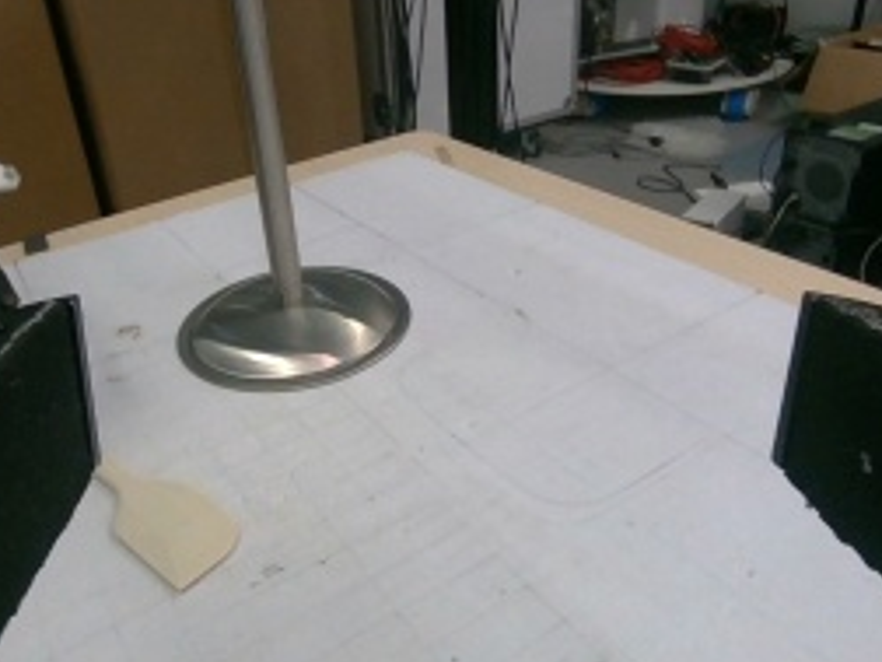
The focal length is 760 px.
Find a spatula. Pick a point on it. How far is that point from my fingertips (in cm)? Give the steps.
Where the fingertips would meet: pixel (412, 341), depth: about 11.2 cm
Spatula: pixel (169, 530), depth: about 33.9 cm
Ahead = object depth - fingertip depth = 33.9 - 11.2 = 22.7 cm
Right of the fingertips: about -9.0 cm
Down from the fingertips: about 9.8 cm
Distance = sqrt(ahead^2 + right^2 + down^2) = sqrt(22.7^2 + (-9.0)^2 + 9.8^2) = 26.3 cm
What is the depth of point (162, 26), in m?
1.818
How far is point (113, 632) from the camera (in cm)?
29.4
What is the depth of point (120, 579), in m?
0.316
